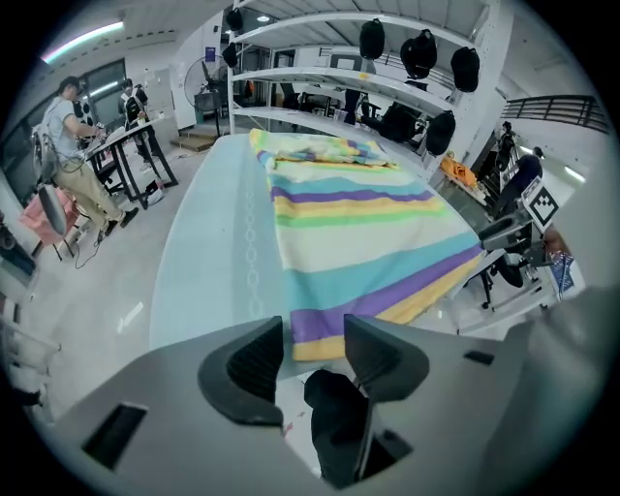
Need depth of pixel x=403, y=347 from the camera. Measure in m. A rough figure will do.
About 0.05 m from the camera.
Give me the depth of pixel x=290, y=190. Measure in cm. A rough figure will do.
About 21 cm from the camera.
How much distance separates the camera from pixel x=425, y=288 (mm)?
I'd say 139 mm.
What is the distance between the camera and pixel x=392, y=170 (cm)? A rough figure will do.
I'd say 33 cm.
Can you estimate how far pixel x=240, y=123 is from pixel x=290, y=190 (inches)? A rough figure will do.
Around 107 in, point to point.
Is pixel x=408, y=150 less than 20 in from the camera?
No.
